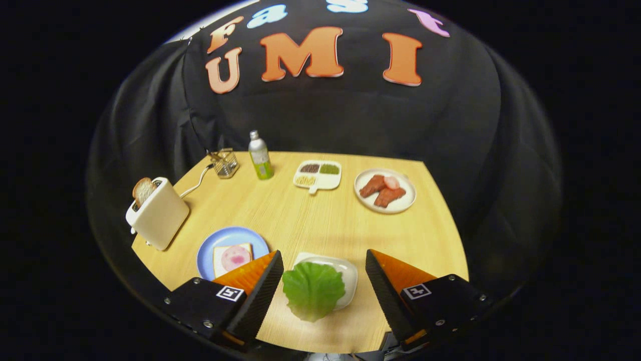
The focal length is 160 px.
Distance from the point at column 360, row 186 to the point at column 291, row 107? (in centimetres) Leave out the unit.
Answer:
51.3
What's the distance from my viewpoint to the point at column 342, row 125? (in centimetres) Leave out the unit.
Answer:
67.8
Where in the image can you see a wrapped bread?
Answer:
no wrapped bread visible
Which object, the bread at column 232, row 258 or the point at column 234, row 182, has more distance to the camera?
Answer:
point at column 234, row 182
